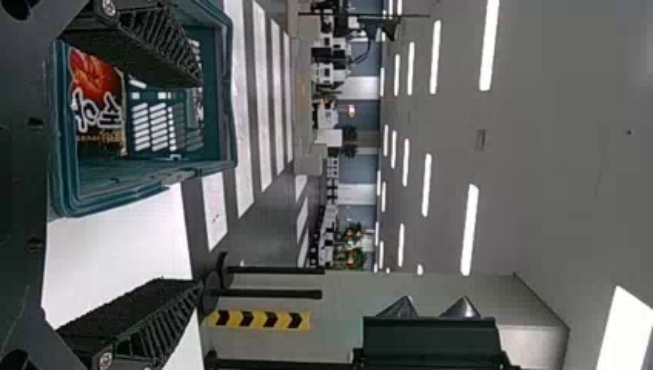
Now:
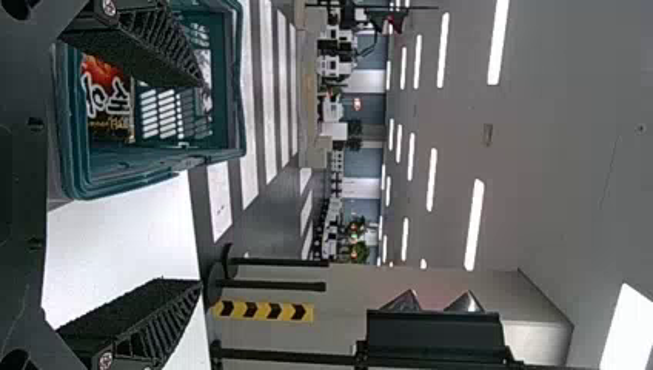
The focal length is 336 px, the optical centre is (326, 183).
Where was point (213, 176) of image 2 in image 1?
[207, 185]
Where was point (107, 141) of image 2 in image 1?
[98, 155]
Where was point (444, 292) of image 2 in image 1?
[440, 297]
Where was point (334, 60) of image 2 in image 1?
[328, 68]
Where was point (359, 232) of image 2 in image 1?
[355, 238]
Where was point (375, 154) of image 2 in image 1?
[369, 160]
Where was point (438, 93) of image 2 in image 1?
[431, 99]
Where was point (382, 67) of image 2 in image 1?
[376, 73]
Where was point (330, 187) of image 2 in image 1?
[326, 193]
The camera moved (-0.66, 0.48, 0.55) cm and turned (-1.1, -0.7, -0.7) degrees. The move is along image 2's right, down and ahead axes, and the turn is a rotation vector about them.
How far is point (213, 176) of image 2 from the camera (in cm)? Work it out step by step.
Same point in image 1: (207, 185)
Lens distortion: small
Without the rotation = (207, 185) rotated by (1.1, 0.7, 0.7) degrees = (212, 177)
Disparity in x = 212 - 213 = -1 px, too small to triangulate
Depth ≈ 258.3 cm
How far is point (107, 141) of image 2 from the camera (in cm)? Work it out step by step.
Same point in image 1: (98, 155)
Lens distortion: small
Without the rotation = (98, 155) rotated by (1.1, 0.7, 0.7) degrees = (104, 146)
Disparity in y = 146 - 141 = 5 px, too small to triangulate
Depth ≈ 39.5 cm
